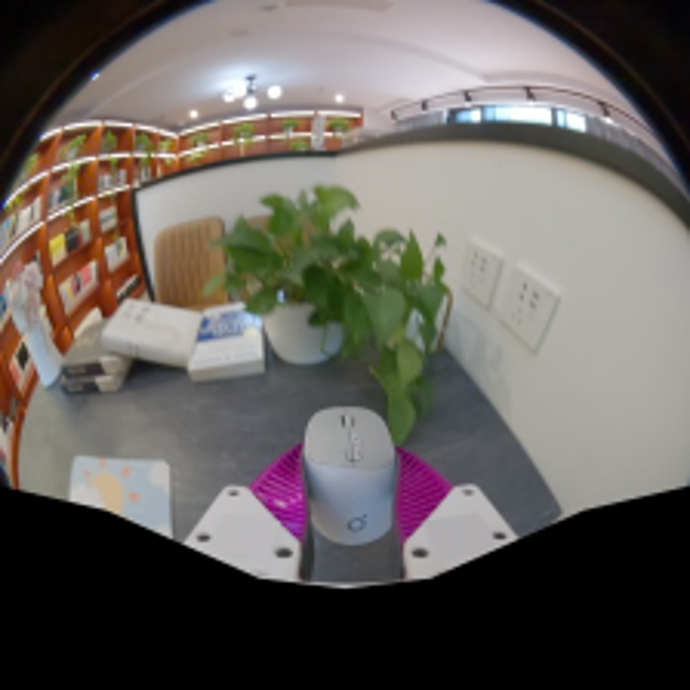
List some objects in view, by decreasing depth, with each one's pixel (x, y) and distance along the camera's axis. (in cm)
1. green potted plant: [340, 124], 333.0 cm
2. green potted plant: [288, 124], 319.7 cm
3. green potted plant: [244, 133], 308.8 cm
4. brown wicker chair: [186, 260], 111.4 cm
5. white book: [229, 337], 47.7 cm
6. white book: [161, 334], 42.9 cm
7. white electrical outlet: [482, 263], 37.7 cm
8. green potted plant: [318, 288], 31.4 cm
9. white electrical outlet: [528, 306], 29.6 cm

